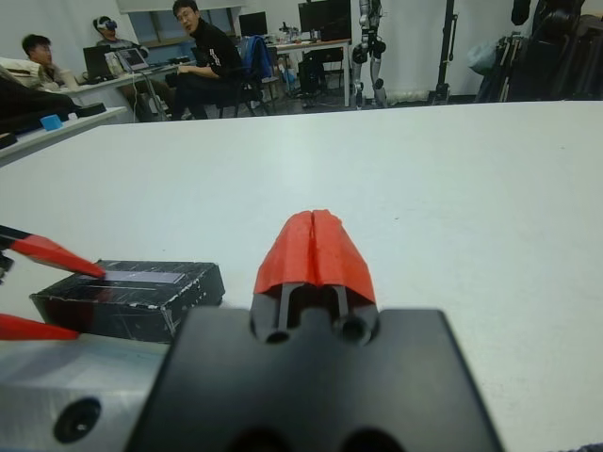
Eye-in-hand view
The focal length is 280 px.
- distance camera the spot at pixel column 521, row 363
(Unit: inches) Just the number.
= 5.5
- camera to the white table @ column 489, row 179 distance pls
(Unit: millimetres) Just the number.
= 314
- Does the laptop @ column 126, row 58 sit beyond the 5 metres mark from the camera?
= No
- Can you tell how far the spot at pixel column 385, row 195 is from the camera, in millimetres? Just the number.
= 311
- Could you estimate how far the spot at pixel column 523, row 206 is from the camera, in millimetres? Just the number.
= 259
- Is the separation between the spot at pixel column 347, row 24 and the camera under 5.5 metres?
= Yes
